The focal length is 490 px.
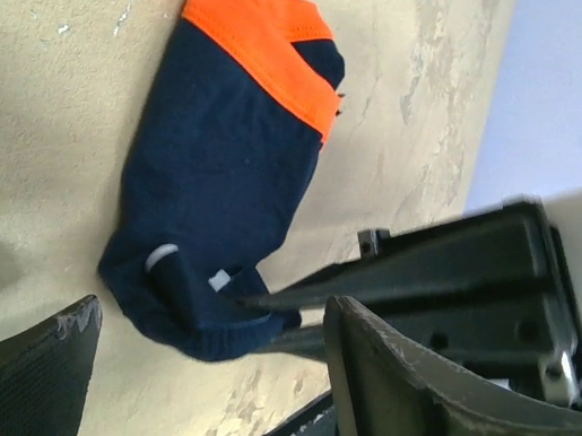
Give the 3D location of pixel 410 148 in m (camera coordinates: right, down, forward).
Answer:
(0.108, -0.063, 0.454)

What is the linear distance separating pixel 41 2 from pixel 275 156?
4.59 inches

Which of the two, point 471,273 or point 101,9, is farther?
point 471,273

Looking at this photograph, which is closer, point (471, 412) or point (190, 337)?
point (471, 412)

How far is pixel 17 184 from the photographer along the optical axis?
138 mm

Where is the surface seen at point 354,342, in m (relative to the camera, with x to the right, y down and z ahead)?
(0.016, 0.033, 0.129)

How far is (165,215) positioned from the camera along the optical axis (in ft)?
0.599

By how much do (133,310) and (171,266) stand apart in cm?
2.1

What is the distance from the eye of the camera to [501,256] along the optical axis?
193 millimetres

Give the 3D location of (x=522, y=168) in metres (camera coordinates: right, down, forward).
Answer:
(0.326, -0.069, 0.718)

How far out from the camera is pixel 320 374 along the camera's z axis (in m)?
0.395

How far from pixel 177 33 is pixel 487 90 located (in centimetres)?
58.7

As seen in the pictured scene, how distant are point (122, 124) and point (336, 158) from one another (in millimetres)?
180

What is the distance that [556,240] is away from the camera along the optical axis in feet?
0.654

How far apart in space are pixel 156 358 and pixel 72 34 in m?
0.138

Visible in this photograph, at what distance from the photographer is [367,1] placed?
308mm

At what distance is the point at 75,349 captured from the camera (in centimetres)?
11.9

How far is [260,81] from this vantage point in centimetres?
20.1

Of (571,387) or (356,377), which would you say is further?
(571,387)

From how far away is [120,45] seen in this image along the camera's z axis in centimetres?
15.9

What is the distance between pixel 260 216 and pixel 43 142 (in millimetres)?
111

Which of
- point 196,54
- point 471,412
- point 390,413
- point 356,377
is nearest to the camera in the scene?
point 471,412

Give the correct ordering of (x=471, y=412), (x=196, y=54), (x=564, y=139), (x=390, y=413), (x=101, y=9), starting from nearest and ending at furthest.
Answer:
(x=471, y=412), (x=390, y=413), (x=101, y=9), (x=196, y=54), (x=564, y=139)
